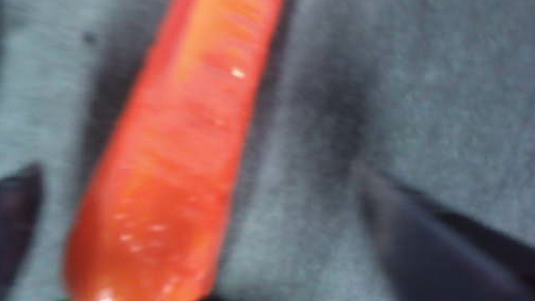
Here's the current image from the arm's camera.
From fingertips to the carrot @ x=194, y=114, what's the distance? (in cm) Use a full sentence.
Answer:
The Euclidean distance from the gripper fingertips to the carrot @ x=194, y=114 is 2.3 cm.
